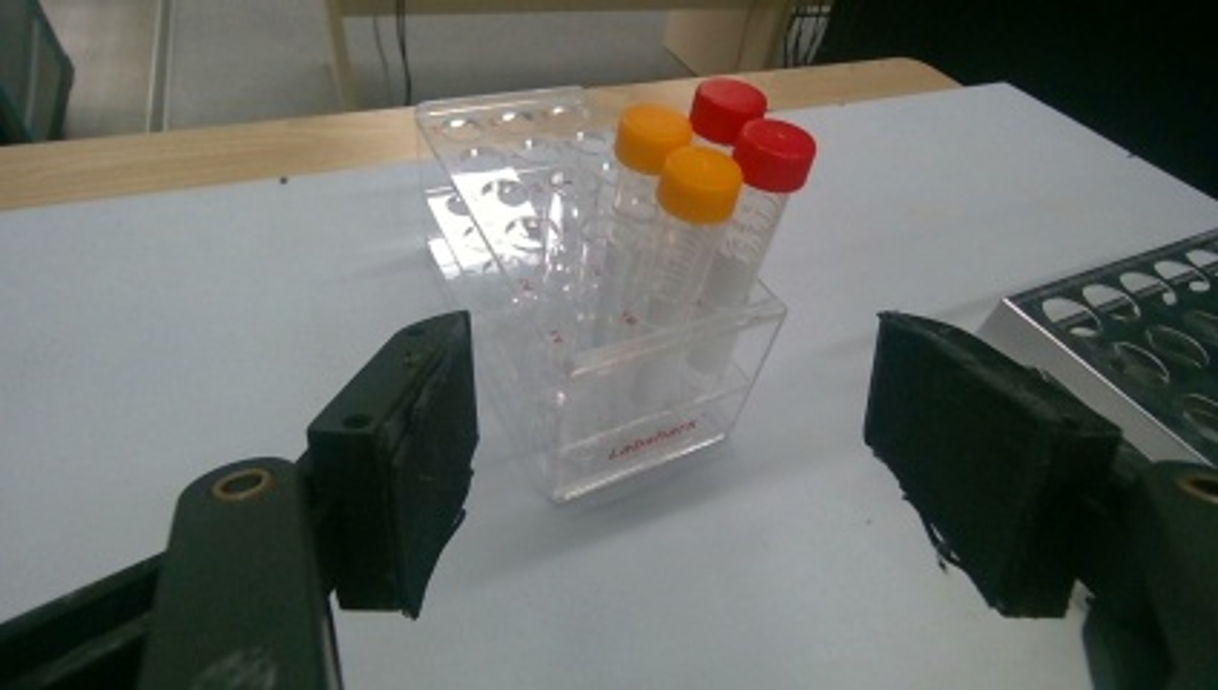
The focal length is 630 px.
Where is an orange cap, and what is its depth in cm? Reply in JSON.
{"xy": [699, 176], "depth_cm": 15.5}
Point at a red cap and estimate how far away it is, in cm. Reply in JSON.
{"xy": [777, 148], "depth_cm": 15.9}
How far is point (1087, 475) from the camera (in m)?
0.067
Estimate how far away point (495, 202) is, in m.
0.223
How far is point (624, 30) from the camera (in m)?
2.362
